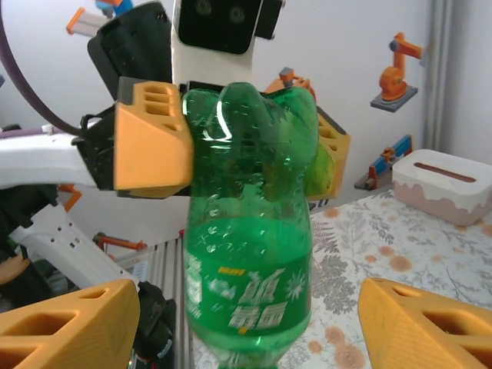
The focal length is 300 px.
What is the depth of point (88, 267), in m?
0.444
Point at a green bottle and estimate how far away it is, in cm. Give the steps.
Position in the image: (247, 254)
Edge pixels: (187, 225), (310, 225)
Span in pixels = 310 - 187 = 123 px
Real span ~ 5.2 cm
Depth = focal length * real span / span in pixels = 300 * 5.2 / 123 = 12.7 cm
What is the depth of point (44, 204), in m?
0.408
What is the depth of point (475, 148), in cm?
76.7
